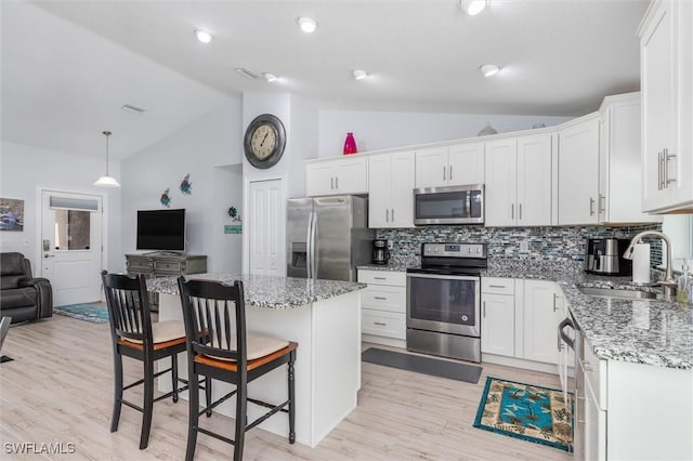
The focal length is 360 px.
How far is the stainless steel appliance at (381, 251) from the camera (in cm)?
432.8
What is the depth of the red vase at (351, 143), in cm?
451.6
